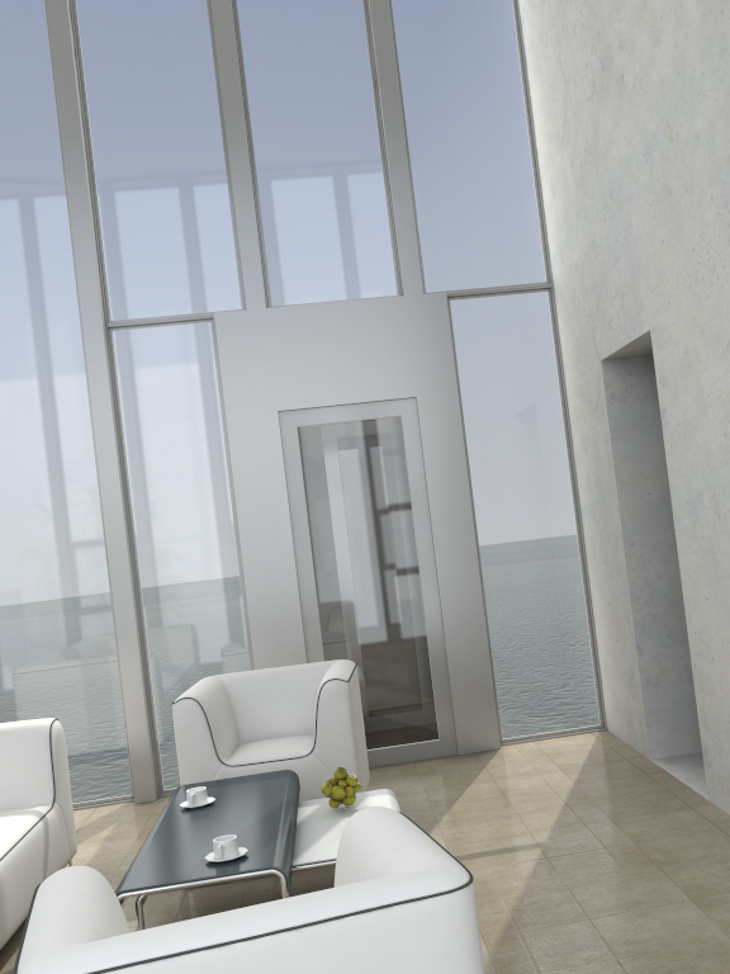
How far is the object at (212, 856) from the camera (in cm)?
354.6
